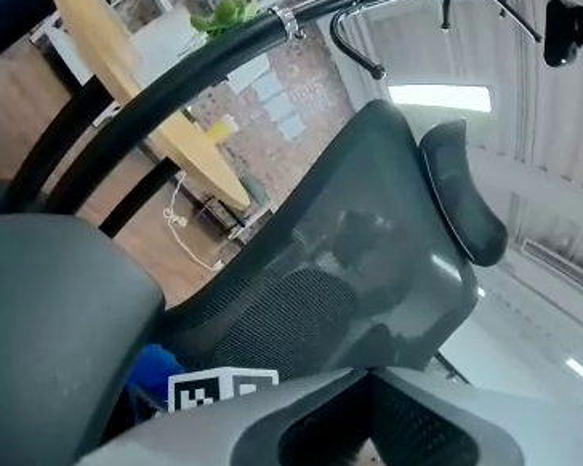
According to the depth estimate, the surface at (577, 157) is 101 cm from the camera.
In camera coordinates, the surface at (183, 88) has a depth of 28 cm.
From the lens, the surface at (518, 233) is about 207 cm away.
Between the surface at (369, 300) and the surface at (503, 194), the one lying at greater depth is the surface at (503, 194).
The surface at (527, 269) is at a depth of 186 cm.
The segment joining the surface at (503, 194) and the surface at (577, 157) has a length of 101 cm.
